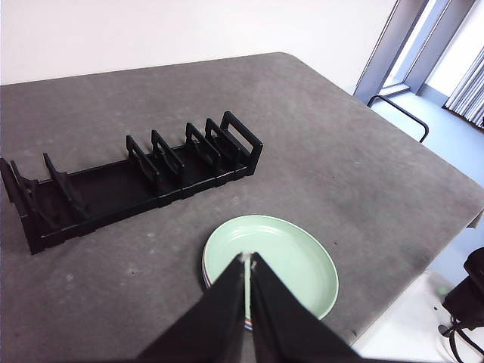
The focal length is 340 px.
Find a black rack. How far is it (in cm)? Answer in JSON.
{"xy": [63, 207], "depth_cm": 52.3}
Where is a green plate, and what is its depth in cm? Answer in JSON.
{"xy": [291, 251], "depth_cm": 57.4}
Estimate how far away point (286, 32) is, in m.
1.194
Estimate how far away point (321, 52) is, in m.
1.410
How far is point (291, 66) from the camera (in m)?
1.158
